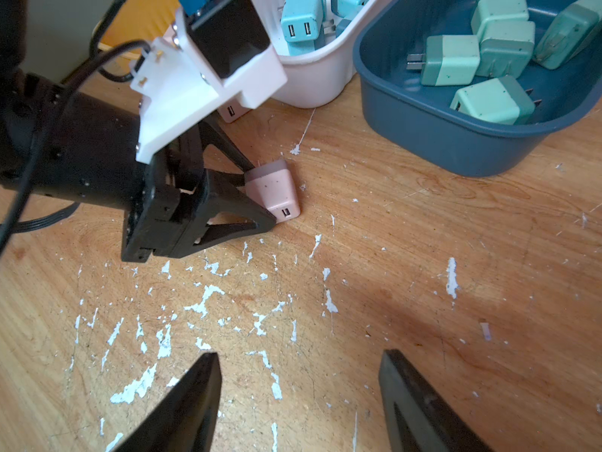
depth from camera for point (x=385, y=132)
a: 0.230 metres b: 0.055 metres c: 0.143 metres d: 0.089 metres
a
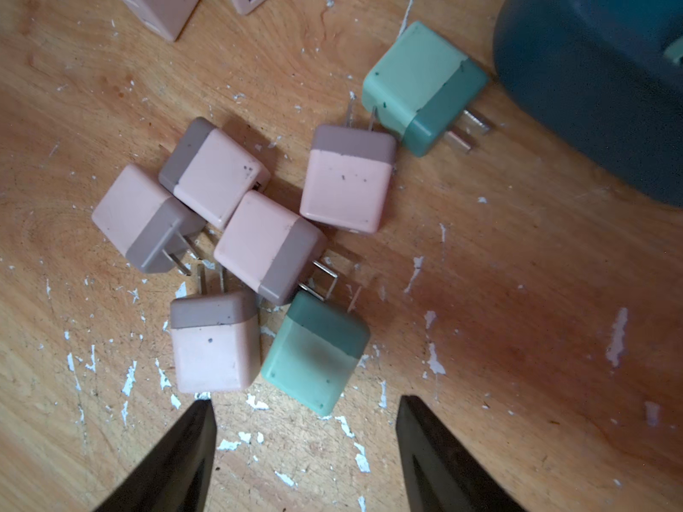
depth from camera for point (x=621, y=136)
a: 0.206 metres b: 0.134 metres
b
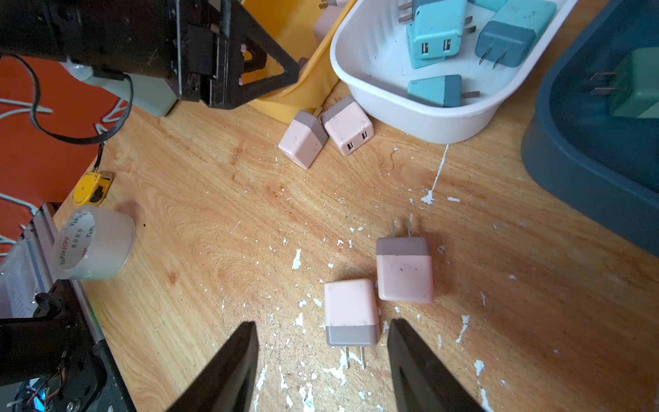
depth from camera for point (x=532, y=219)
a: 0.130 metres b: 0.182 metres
b
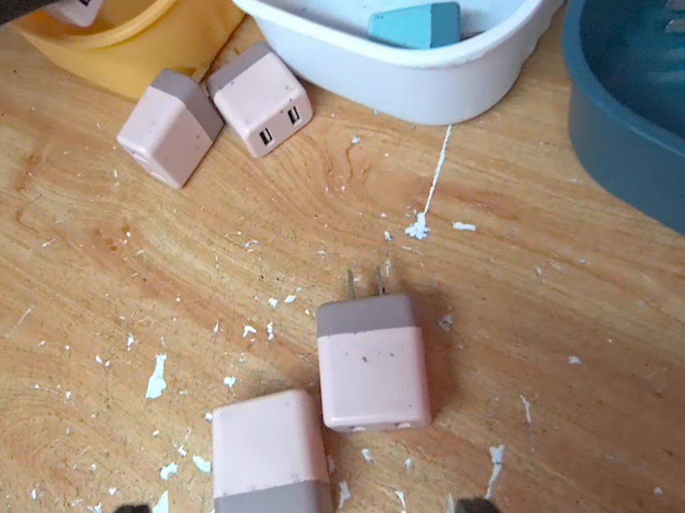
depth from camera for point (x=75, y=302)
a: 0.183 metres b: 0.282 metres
b
